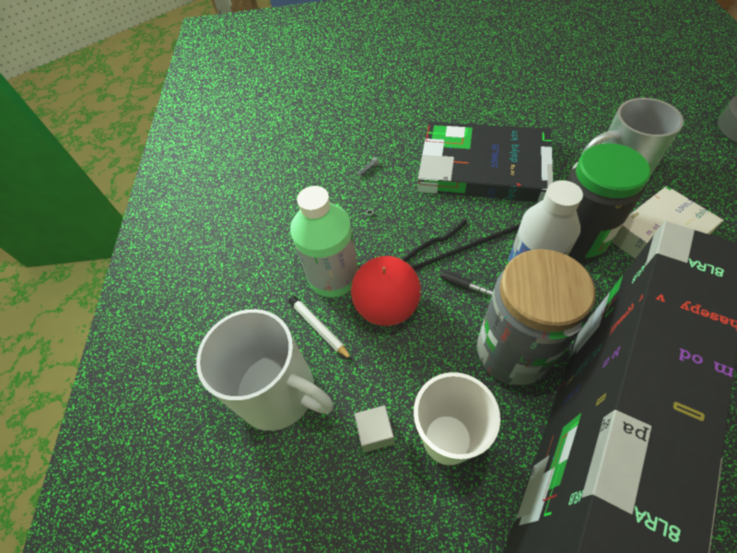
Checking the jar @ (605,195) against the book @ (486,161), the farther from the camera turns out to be the book.
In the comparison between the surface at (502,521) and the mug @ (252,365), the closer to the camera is the surface at (502,521).
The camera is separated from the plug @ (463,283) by 49.4 cm.
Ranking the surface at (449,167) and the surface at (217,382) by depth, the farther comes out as the surface at (449,167).
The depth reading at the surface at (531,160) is 57.2 cm.
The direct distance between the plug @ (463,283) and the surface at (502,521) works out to 23.7 cm.
